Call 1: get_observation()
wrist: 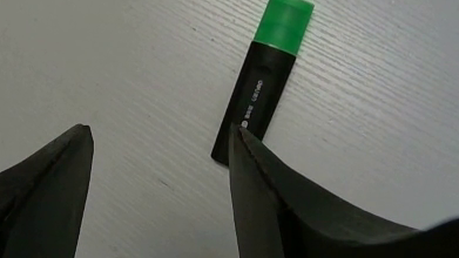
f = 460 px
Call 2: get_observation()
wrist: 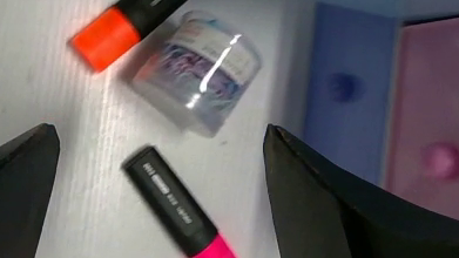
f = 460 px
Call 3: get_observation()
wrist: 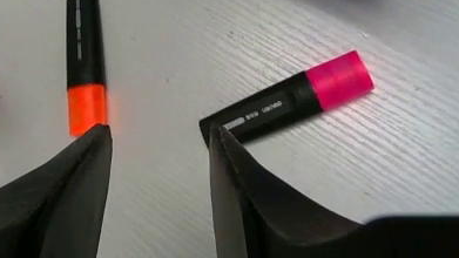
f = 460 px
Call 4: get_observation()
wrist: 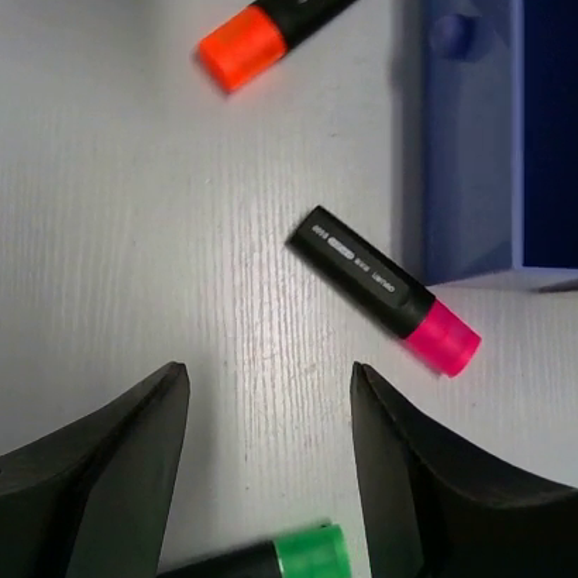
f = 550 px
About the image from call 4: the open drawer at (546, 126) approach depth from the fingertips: 0.189 metres
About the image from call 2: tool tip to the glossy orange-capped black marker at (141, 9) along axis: 0.132 metres
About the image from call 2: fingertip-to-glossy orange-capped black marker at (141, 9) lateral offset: 0.017 metres to the left
